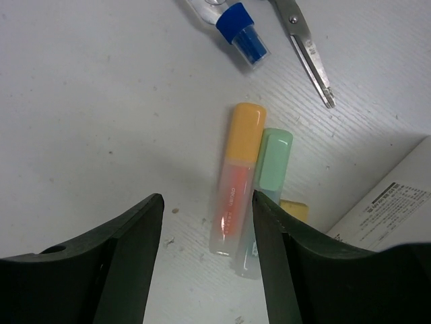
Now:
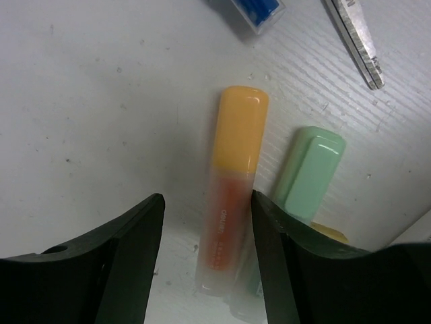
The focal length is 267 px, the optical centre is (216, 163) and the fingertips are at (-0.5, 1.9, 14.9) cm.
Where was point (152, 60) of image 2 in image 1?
[180, 83]
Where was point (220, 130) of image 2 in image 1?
[231, 131]
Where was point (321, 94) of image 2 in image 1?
[295, 110]
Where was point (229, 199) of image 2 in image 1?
[237, 180]
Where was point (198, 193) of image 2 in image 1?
[213, 175]
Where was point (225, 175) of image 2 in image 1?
[235, 163]
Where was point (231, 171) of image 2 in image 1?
[240, 160]
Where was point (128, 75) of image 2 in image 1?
[162, 92]
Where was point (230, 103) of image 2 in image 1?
[240, 114]
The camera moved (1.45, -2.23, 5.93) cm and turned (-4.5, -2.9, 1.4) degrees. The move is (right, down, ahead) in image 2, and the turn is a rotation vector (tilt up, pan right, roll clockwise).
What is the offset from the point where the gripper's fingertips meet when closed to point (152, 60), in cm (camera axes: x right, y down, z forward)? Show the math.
Same point in image 1: (180, 83)
Lens distortion: small
Corrected for the turn = (180, 83) rotated by (4.5, 2.9, -1.4) degrees = (191, 61)
Disparity in x = 191 - 152 = 39 px
Pixels from centre = 191 - 216 = -25 px
Depth = (focal length * move right - pixels from centre * move ahead) / disparity = (267 * 1.45 - (-25) * 5.93) / 39 = (387.15 - (-148.25)) / 39 = 535.4 / 39 = 13.7 cm
Right of the camera = (x - centre x) * depth / focal length = (152 - 216) * 13.7 / 267 = -3.3 cm
Down from the camera = (y - centre y) * depth / focal length = (60 - 163) * 13.7 / 267 = -5.3 cm
Offset = (right, down, depth) - fingertips = (-3.3, -5.3, 13.7) - (-0.5, 1.9, 14.9) = (-2.8, -7.2, -1.2) cm
Between the fingers? no
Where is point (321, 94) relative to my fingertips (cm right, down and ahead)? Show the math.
Same point in image 1: (295, 110)
Lens distortion: small, but the point shifts too little to triangulate reliably
Depth by eye: about 13.9 cm
Right of the camera = (x - centre x) * depth / focal length = (321 - 216) * 13.9 / 267 = 5.5 cm
Down from the camera = (y - centre y) * depth / focal length = (94 - 163) * 13.9 / 267 = -3.6 cm
Offset = (right, down, depth) - fingertips = (5.5, -3.6, 13.9) - (-0.5, 1.9, 14.9) = (6.0, -5.5, -1.0) cm
Between the fingers? no
